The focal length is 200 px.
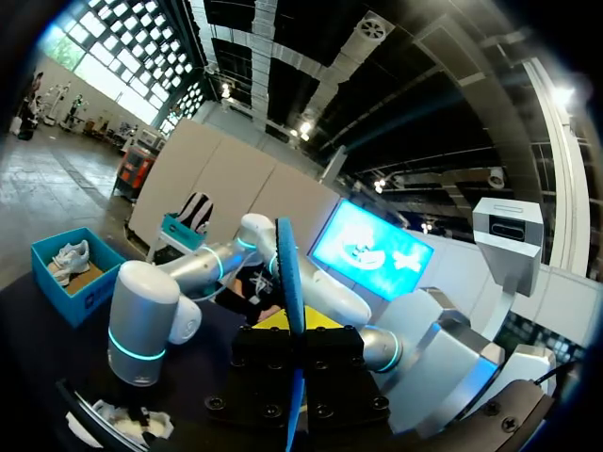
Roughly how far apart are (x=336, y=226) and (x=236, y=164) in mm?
1315

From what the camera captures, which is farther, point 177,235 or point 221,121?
point 221,121

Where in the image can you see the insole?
(287,283)

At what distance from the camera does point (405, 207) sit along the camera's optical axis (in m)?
6.485

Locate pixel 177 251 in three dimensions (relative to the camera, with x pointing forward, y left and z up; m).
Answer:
(1.688, 1.201, -0.208)

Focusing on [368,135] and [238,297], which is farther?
[368,135]

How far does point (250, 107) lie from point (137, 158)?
4.910 metres

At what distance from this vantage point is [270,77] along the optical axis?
13.994 ft

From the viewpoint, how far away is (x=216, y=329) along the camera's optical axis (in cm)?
80.4

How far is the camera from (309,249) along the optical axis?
2157 millimetres

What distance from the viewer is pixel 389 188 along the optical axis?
265.11 inches

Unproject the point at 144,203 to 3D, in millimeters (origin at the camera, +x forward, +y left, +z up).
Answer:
(2077, 2099, 363)

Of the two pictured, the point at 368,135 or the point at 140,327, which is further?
the point at 368,135

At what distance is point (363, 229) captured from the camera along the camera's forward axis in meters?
1.848

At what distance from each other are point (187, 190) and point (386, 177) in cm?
615.0

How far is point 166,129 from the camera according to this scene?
5.004 m

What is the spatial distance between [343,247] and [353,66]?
349.2 centimetres

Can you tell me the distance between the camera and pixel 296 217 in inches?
84.50
